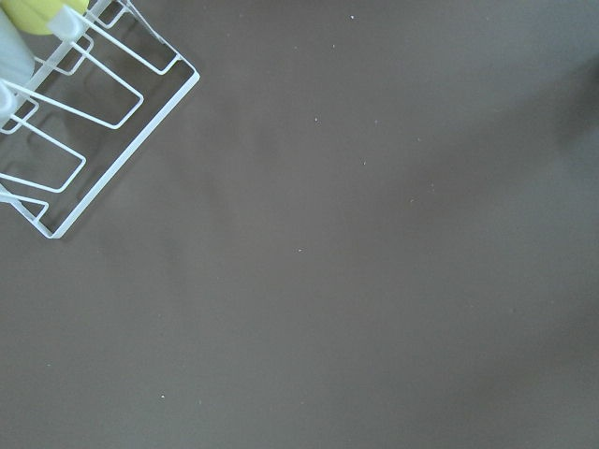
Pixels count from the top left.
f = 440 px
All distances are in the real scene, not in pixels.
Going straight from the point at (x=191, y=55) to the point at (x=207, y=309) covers 0.277 meters.
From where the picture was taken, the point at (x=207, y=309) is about 0.456 meters away.
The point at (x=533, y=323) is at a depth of 0.448 meters.
